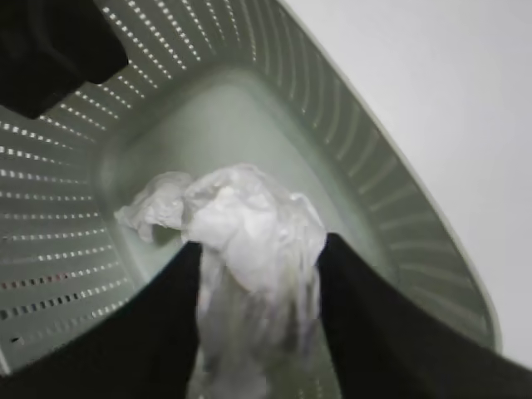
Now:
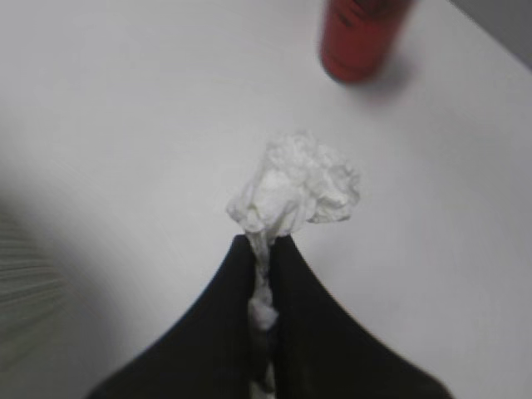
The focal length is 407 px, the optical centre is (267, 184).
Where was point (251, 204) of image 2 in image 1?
moved
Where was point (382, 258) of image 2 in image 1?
out of view
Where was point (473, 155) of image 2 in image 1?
out of view
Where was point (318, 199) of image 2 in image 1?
moved
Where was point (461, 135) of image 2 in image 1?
out of view
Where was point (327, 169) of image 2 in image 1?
moved
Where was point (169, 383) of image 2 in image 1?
on the gripper
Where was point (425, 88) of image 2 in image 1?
out of view
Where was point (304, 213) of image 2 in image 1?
moved
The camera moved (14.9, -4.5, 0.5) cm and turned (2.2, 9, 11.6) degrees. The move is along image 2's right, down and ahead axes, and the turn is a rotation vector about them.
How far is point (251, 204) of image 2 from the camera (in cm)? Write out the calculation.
In image 1: it moved, so can't triangulate
Estimated depth ≈ 12.1 cm
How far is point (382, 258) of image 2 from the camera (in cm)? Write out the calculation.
In image 1: out of view, so can't triangulate
Estimated depth ≈ 29.1 cm
